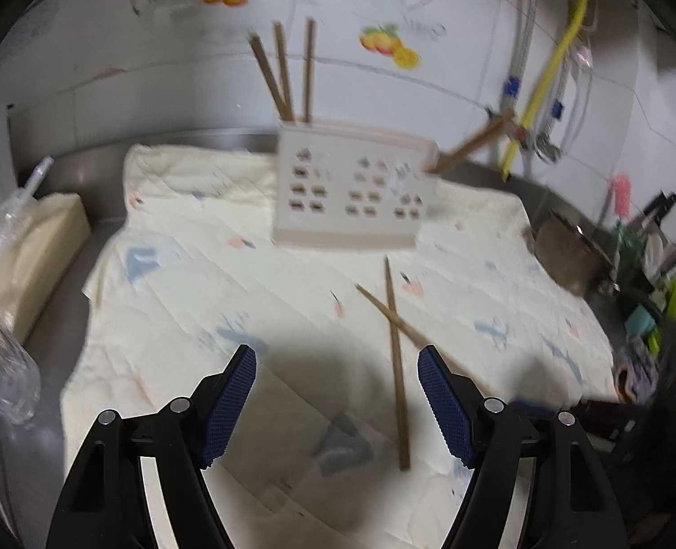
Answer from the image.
| more remote of the point at (317, 326) and the point at (474, 170) | The point at (474, 170). |
| the point at (319, 408) distance from viewpoint | 18.1cm. |
| more remote of the point at (332, 454) and the point at (366, 350) | The point at (366, 350). |
| depth order the point at (527, 392) vs the point at (354, 435) - farther | The point at (527, 392). |
| the point at (317, 326) to the point at (319, 408) straight line | 7.7cm. |
